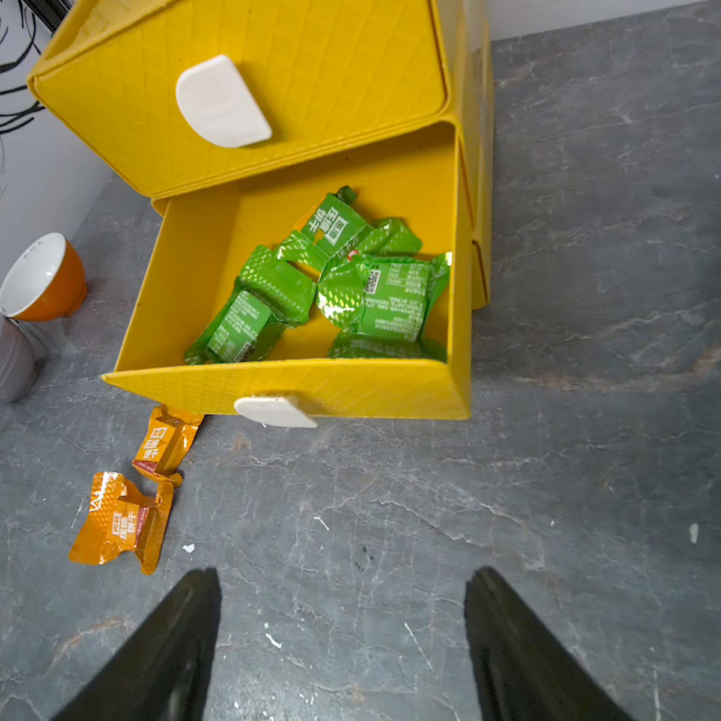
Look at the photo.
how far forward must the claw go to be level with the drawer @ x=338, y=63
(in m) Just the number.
0.130
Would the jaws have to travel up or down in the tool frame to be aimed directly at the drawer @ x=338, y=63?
up
